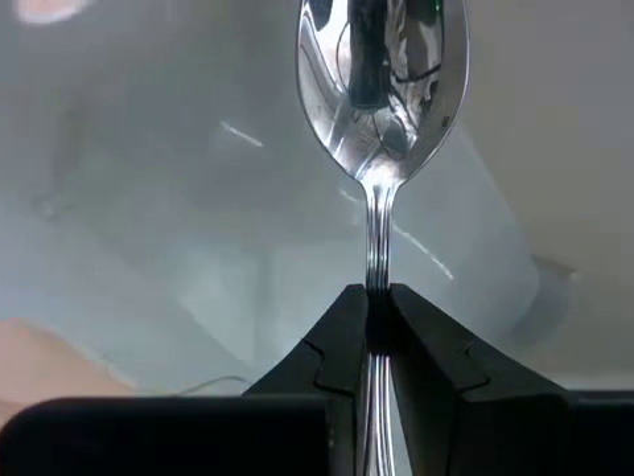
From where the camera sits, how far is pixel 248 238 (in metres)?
0.154

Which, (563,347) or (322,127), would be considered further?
(563,347)

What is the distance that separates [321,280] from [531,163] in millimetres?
90

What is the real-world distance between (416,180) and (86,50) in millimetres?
116

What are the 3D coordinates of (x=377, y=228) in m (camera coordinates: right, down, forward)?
(0.015, -0.002, 0.103)

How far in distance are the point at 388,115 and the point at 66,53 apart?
9.8 cm

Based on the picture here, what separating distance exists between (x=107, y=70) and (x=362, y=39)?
0.083m

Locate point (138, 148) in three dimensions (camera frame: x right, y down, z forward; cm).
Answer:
(-5.6, -2.8, 13.8)

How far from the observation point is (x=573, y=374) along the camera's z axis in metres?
0.166

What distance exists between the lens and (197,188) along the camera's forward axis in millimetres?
146

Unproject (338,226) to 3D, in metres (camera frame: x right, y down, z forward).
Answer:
(0.008, -0.004, 0.162)

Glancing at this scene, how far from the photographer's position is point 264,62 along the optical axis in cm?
14.2

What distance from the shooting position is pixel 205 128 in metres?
0.142

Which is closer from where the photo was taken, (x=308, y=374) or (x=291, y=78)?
(x=308, y=374)

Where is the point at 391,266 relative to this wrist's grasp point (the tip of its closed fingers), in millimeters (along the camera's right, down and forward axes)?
(12, -7, 63)

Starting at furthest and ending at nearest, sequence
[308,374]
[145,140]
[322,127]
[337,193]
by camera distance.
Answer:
[337,193] → [145,140] → [322,127] → [308,374]

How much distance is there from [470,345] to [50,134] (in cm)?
13.0

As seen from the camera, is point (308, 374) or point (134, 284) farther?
point (134, 284)

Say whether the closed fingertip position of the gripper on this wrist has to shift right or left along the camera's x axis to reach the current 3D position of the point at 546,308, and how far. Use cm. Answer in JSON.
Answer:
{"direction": "right", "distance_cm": 8.3}

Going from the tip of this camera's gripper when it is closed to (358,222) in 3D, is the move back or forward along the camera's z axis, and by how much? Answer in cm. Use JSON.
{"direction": "forward", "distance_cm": 5.5}

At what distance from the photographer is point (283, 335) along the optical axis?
166mm

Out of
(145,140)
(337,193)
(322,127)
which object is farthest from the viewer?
(337,193)

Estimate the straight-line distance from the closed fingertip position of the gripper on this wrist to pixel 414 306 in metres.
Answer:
0.019

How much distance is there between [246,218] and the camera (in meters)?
0.152

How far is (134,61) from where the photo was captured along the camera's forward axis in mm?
133

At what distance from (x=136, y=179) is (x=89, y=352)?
0.060 m

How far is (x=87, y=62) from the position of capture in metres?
0.130
